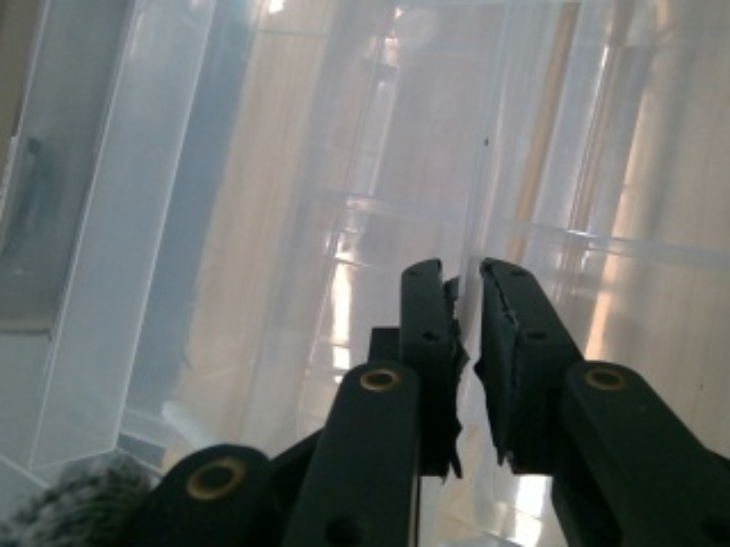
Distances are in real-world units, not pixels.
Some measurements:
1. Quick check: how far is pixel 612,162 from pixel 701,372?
approx. 11.7 centimetres
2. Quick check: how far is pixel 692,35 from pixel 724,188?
approx. 8.3 centimetres
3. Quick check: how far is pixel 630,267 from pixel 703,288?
approx. 3.5 centimetres
